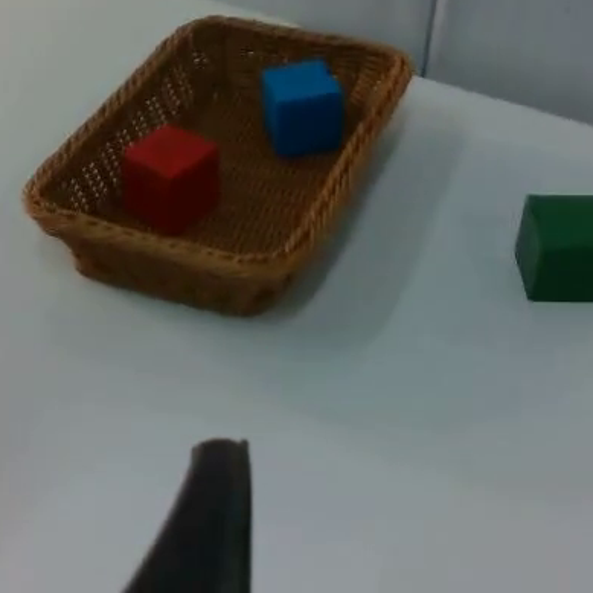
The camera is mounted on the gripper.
the blue cube seen at (304, 107) breadth (cm) = 6
the red cube seen at (171, 177) z-depth (cm) = 61
front-most of the blue cube seen at (304, 107), the green cube seen at (569, 247) = green cube
direct distance the red cube seen at (171, 177)–the green cube seen at (569, 247) (cm) = 25
measured distance the blue cube seen at (304, 107) to the basket seen at (176, 275) (cm) = 18
